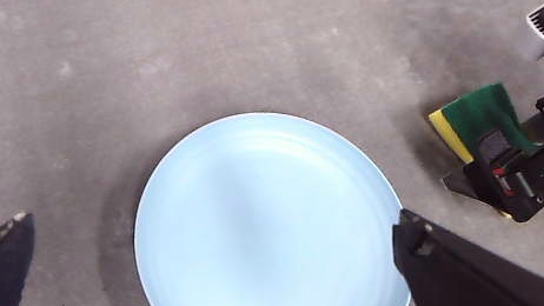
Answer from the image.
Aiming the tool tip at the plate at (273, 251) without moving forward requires 1.7 in to the right and 6.3 in down.
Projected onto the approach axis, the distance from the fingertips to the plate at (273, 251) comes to 9.0 in.
